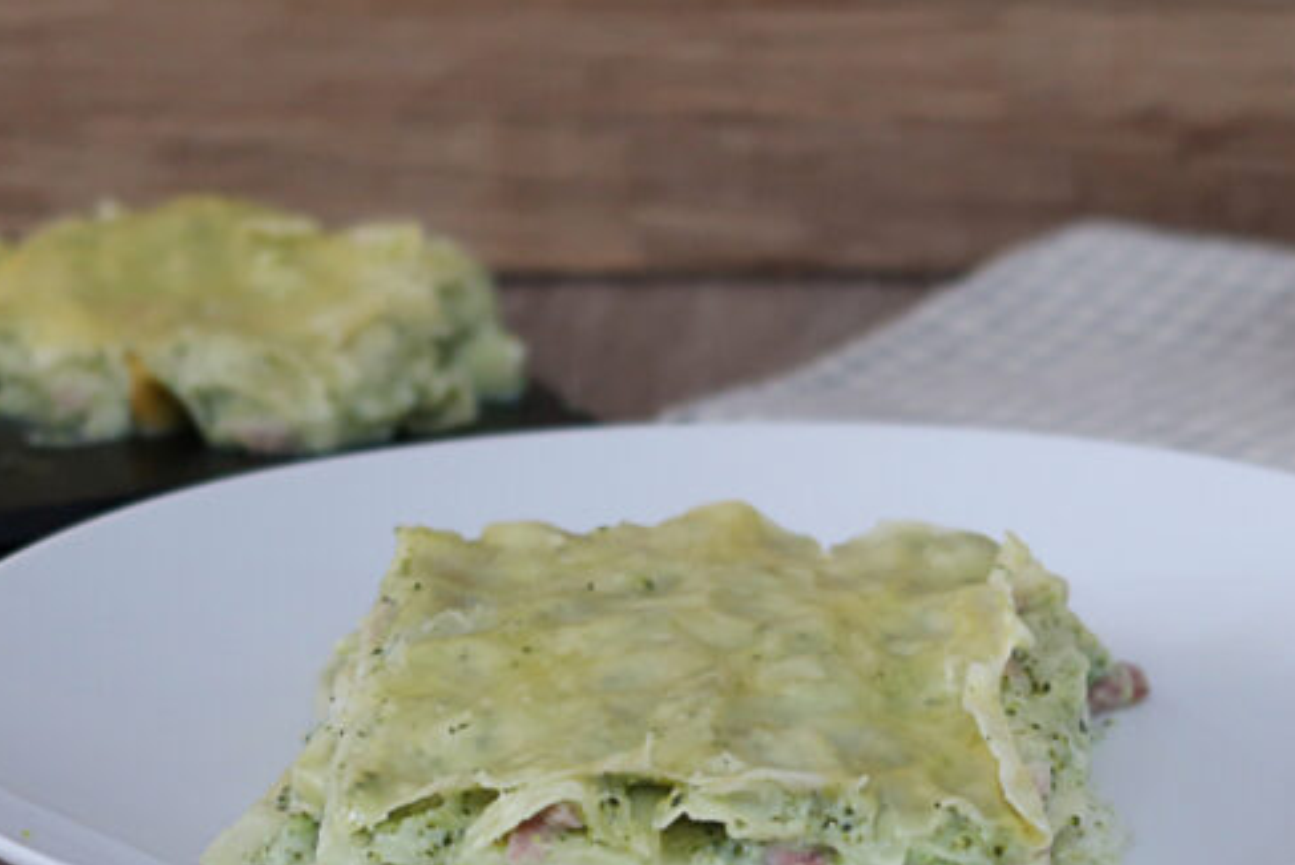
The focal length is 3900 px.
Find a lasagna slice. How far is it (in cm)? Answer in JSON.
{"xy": [706, 735], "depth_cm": 55.0}
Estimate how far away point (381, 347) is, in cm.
80.5
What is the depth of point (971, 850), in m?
0.544
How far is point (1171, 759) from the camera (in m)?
0.617
